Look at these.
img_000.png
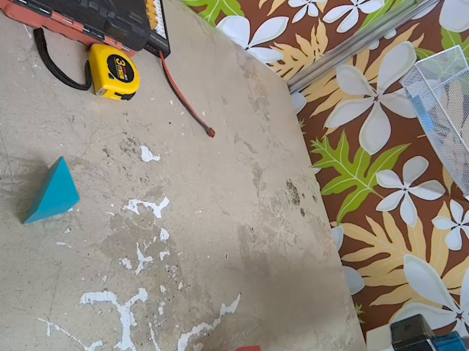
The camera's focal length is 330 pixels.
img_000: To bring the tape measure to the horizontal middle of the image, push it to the right.
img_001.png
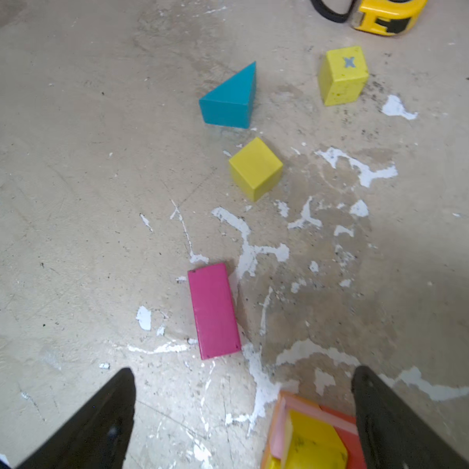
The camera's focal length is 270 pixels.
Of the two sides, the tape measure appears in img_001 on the right.
